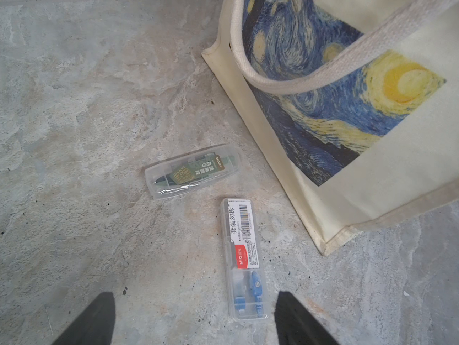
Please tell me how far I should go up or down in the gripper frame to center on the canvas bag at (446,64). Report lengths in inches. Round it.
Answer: 3 in up
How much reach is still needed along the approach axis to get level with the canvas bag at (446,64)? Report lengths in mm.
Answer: approx. 93 mm
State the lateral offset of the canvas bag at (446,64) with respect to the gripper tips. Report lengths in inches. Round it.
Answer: 6 in to the right
